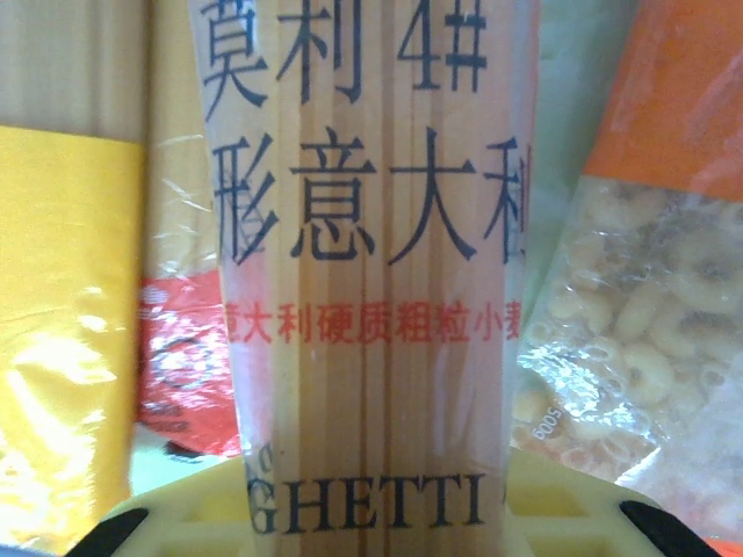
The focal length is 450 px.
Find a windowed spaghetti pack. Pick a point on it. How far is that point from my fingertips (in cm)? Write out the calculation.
Where the fingertips would meet: at (383, 456), depth ≈ 9.3 cm
Windowed spaghetti pack: at (369, 124), depth ≈ 5.5 cm
Ahead = object depth - fingertip depth = 5.5 - 9.3 = -3.8 cm
Right of the fingertips ≈ -0.2 cm
Down from the fingertips ≈ -5.5 cm
Straight-line distance = sqrt(ahead^2 + right^2 + down^2) = sqrt((-3.8)^2 + (-0.2)^2 + (-5.5)^2) = 6.7 cm
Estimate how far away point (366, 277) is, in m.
0.06
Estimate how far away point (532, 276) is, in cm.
17.4
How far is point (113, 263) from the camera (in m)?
0.15
